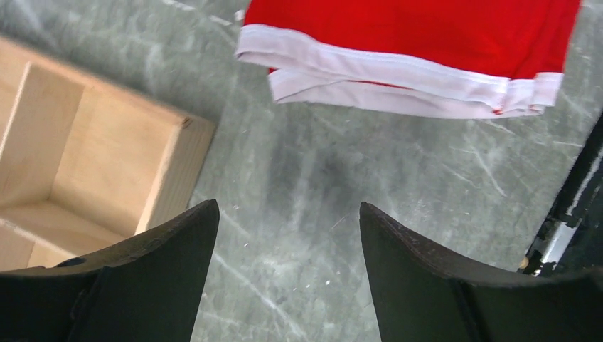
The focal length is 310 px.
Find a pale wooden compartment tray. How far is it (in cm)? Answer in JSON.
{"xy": [103, 151], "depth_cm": 24.2}
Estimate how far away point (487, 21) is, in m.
0.197
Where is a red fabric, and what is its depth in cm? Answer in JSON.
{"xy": [495, 37], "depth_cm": 19.6}
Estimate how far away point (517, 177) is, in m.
0.210
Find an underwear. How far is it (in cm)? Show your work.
Pixel: (434, 58)
Edges: (238, 59), (564, 59)
Size in pixels = 564 - 238 = 326 px
Physical size ≈ 21.1 cm
Depth = focal length × physical size / size in pixels = 310 × 21.1 / 326 = 20.1 cm
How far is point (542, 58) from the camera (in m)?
0.192
